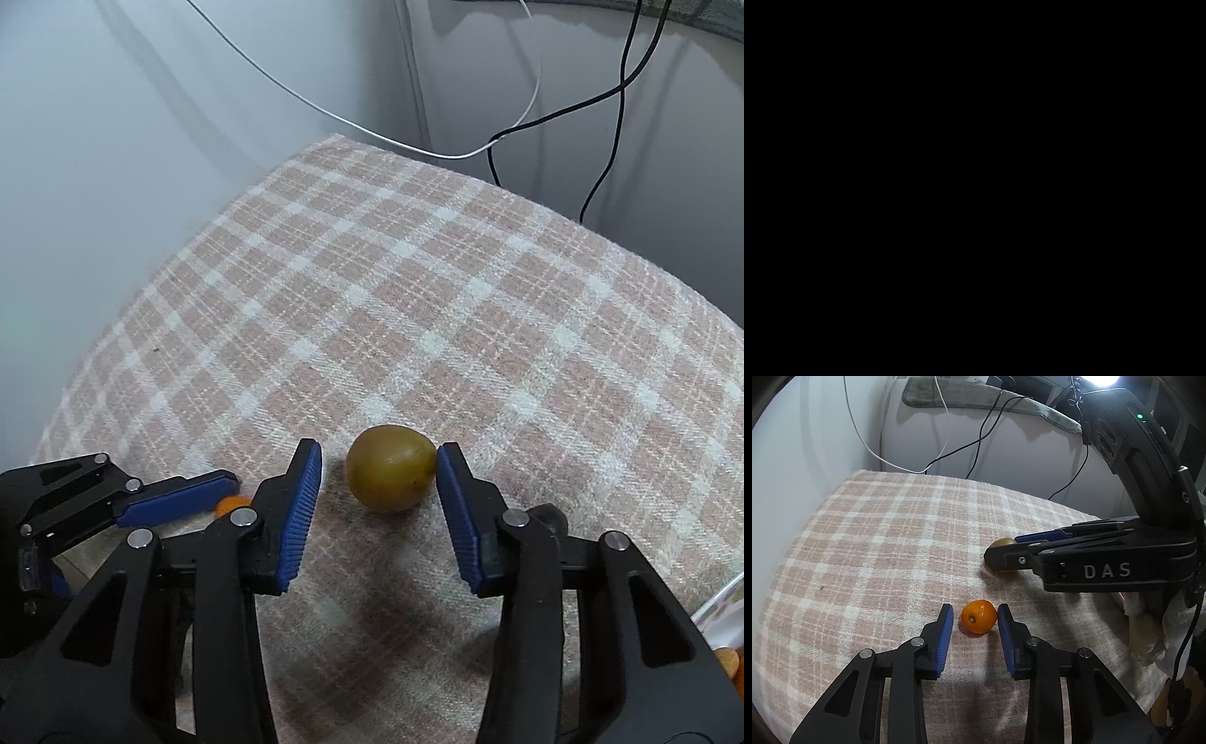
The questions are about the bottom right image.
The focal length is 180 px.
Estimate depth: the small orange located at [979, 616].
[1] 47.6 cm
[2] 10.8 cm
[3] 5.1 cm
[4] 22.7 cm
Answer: 2
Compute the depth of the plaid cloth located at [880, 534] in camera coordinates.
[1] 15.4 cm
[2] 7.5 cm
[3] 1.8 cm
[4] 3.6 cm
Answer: 1
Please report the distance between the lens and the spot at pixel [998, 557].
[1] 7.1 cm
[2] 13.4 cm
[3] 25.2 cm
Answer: 2
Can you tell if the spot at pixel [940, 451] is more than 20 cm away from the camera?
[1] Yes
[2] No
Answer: 1
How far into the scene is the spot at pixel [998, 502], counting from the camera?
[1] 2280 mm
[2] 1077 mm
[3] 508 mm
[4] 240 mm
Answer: 4
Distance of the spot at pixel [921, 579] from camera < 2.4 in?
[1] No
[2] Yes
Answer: 1
